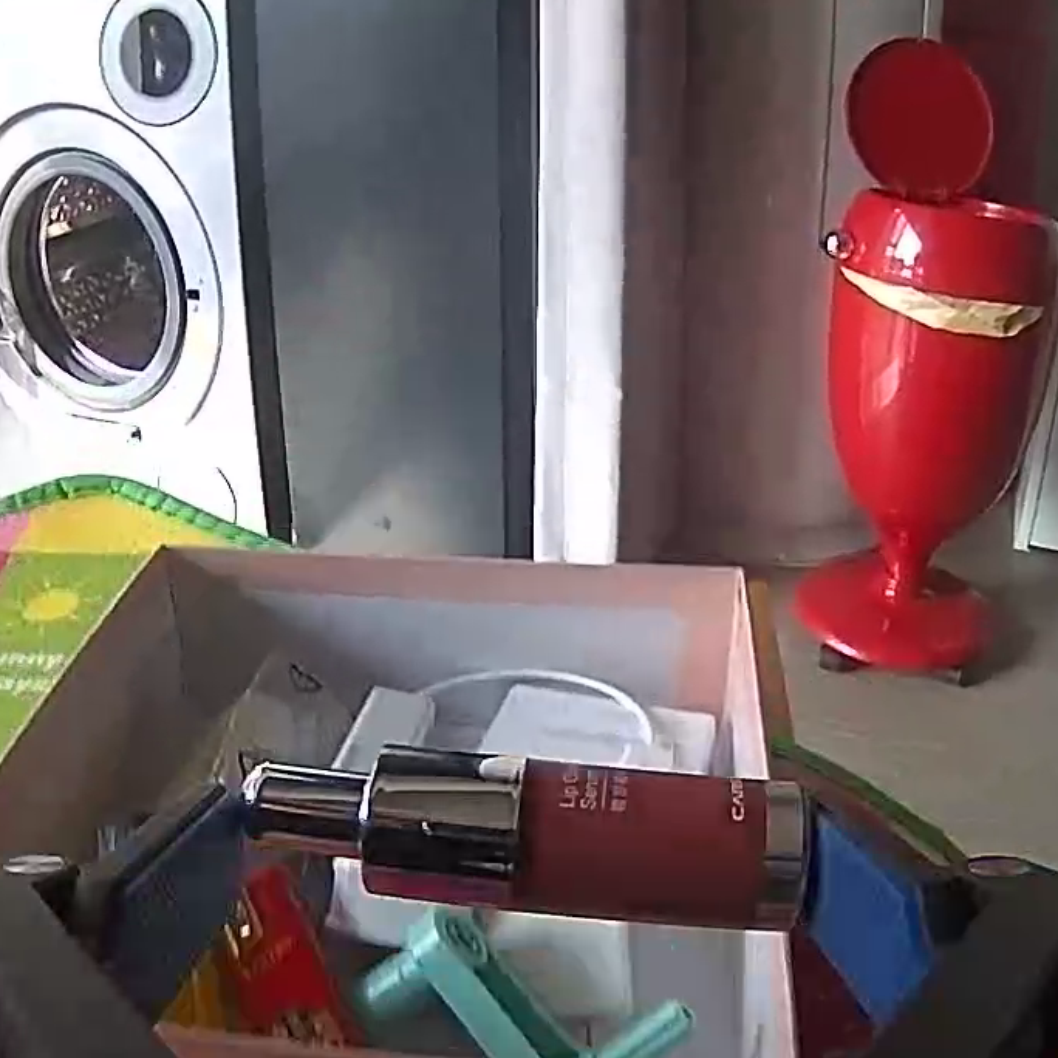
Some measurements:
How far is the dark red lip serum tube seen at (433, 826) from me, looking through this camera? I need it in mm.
About 139 mm
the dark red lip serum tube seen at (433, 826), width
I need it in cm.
About 1.9 cm
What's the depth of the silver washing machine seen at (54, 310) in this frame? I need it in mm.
About 1630 mm
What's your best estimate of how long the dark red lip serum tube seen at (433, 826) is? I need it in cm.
About 6.9 cm
